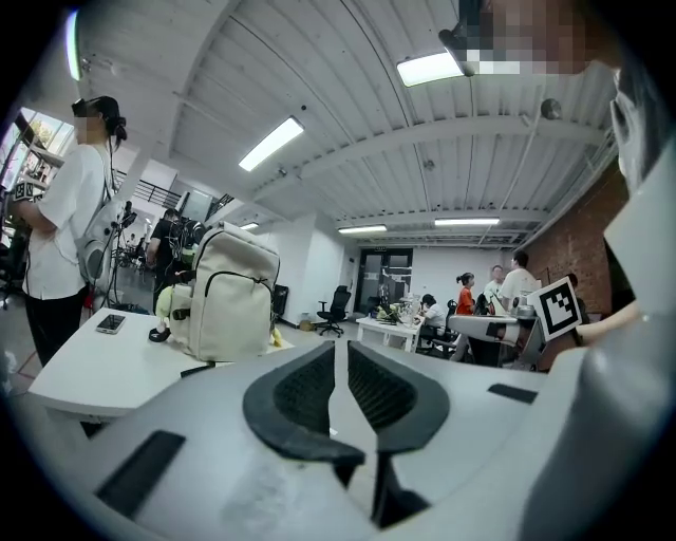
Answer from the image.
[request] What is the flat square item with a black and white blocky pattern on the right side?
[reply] It is a printed visual marker, like those used for tracking.
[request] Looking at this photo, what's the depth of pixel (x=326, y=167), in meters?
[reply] 2.1m
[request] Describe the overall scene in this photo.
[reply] This is a wide fisheye view of a bright, open workspace with a white ceiling and a brick wall on one side. A dark two-fingered gripper is in the foreground, near white tables holding a bag and other items. Several people are standing or sitting around the room.
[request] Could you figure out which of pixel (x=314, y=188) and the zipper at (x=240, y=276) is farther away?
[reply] pixel (x=314, y=188)
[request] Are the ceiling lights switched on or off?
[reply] Switched on
